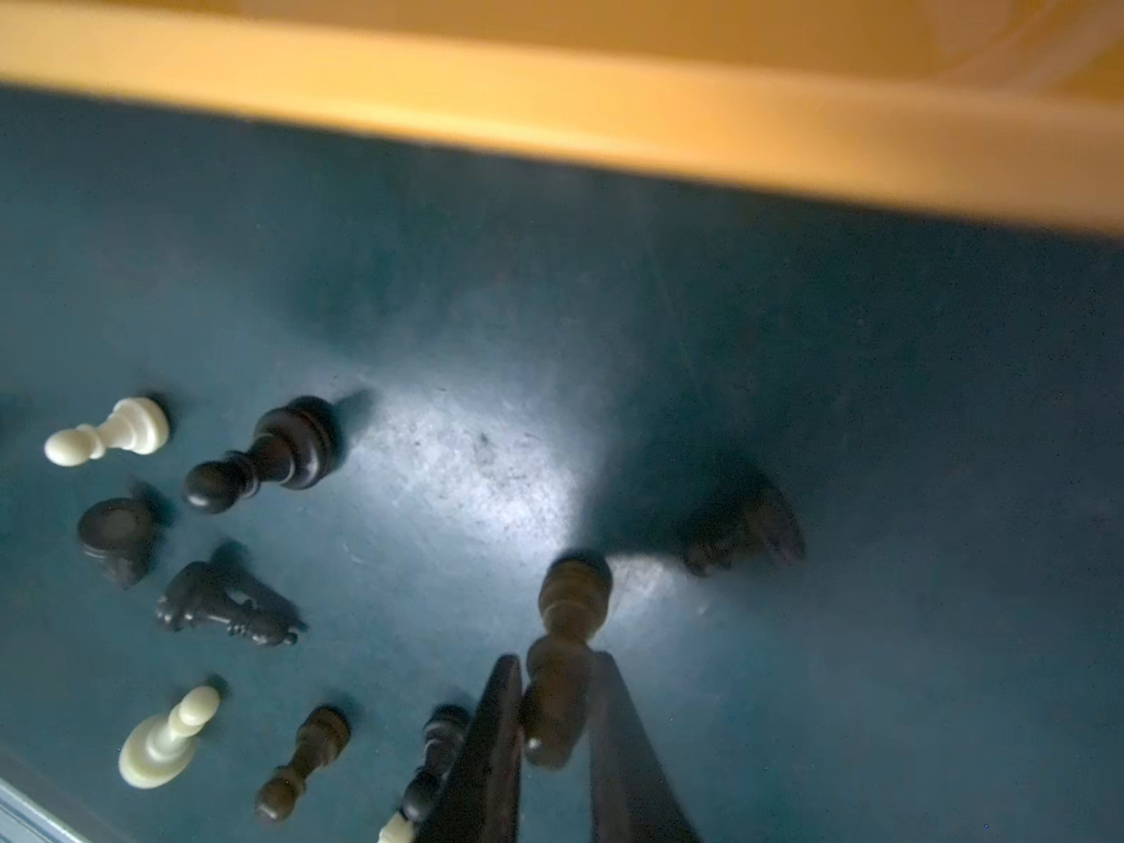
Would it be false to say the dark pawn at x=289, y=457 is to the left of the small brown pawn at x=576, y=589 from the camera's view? no
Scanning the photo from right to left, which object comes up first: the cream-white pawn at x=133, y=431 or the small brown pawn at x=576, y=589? the small brown pawn
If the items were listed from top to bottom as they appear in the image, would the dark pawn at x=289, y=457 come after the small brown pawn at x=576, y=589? no
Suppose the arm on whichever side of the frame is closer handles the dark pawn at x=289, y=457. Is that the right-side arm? no
